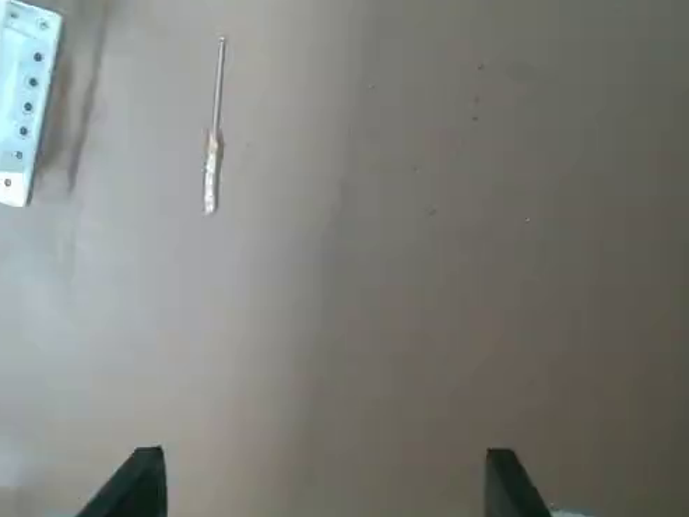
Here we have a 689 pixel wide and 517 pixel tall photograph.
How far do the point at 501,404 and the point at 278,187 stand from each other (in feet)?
1.233

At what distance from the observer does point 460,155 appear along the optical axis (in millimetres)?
617

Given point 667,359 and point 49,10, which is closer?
point 49,10

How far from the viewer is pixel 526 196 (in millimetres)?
622

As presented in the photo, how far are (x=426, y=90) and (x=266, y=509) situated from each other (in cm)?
55.0

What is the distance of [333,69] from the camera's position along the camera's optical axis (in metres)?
0.608

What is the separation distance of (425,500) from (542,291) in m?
0.303

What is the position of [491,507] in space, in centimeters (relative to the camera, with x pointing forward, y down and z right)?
(14.5, 6.8, 4.0)

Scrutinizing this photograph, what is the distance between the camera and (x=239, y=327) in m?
0.653

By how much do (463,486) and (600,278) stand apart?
0.310 meters

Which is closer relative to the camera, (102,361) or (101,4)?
(101,4)

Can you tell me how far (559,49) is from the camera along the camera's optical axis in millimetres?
598

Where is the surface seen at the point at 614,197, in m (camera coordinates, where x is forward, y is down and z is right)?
(0.619, -0.071, 0.314)

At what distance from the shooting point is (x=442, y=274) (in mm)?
637

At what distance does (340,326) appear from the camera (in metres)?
0.650

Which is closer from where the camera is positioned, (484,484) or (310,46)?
(310,46)

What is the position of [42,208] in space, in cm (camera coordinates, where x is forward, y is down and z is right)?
(63.8, -5.8, -35.2)

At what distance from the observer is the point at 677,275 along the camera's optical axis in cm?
63.0

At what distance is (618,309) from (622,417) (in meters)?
0.138

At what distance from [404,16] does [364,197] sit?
0.205 meters

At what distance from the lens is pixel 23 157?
0.606 meters
